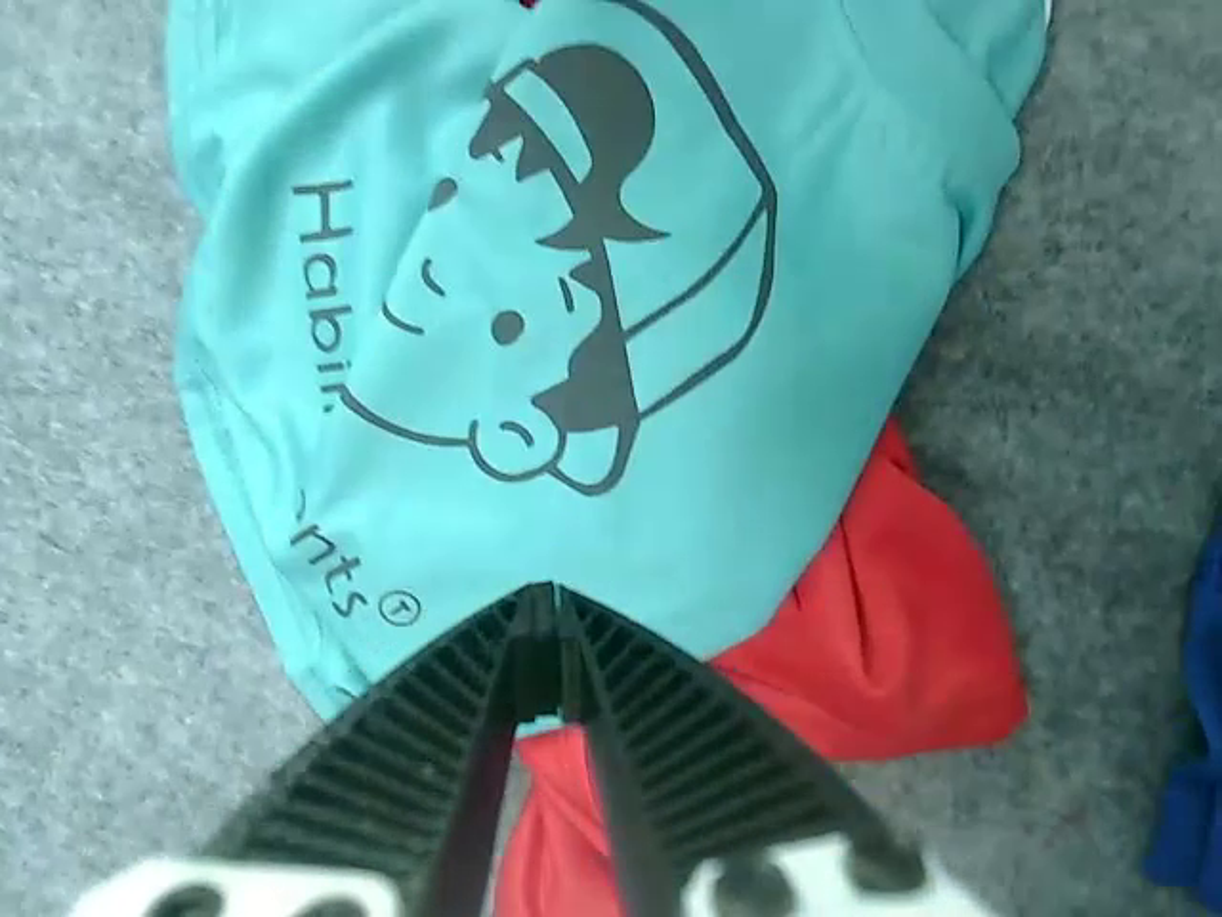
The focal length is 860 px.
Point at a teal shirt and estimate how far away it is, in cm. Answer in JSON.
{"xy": [569, 285], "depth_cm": 22.7}
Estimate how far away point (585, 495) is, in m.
0.23
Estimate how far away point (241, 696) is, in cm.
27.9
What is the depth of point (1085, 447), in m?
0.26
